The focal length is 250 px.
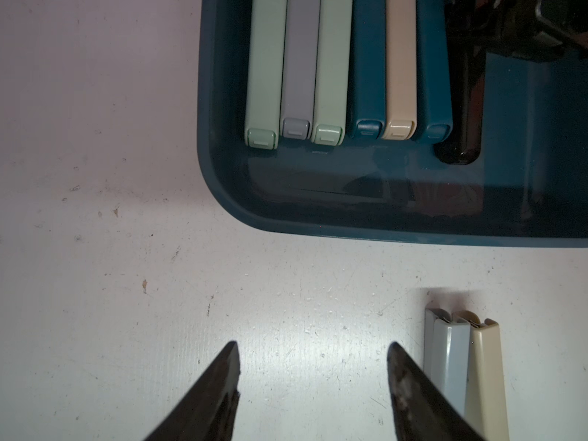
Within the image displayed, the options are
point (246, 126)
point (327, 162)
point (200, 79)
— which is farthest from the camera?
point (327, 162)

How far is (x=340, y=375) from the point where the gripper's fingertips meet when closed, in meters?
0.172

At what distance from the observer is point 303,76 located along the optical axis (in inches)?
8.02

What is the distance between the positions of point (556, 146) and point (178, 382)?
433 mm

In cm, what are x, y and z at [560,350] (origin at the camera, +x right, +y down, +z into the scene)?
(30.2, 13.8, 26.1)

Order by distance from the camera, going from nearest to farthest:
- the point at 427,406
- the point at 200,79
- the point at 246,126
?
the point at 427,406
the point at 200,79
the point at 246,126

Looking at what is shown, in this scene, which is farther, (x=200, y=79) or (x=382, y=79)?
(x=382, y=79)

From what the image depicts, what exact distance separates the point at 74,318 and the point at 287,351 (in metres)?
0.177

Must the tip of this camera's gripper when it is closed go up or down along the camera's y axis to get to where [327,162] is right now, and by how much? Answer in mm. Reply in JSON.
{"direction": "up", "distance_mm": 101}

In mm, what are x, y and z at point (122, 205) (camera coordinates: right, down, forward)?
(-142, -12, 215)

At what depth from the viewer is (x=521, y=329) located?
0.256 m

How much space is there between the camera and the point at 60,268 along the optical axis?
0.211m

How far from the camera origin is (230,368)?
0.304 feet

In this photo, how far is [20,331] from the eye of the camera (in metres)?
0.209

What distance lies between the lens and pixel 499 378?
218mm

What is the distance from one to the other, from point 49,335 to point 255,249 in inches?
6.79

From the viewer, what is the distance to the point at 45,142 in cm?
20.9

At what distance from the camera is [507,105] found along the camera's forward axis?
25.3cm

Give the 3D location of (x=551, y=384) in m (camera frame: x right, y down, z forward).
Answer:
(0.290, 0.173, 0.260)

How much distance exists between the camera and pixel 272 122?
0.660 ft

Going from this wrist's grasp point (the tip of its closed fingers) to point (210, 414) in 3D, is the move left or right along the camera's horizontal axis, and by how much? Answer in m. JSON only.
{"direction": "left", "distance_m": 0.031}

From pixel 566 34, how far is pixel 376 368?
279 mm

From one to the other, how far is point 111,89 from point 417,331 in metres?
0.348

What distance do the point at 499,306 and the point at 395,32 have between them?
27.9 cm

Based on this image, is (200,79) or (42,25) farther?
(42,25)

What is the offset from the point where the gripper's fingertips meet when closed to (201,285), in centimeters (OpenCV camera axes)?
(-8.6, 0.4, 12.7)

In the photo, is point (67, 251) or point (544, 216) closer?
point (67, 251)
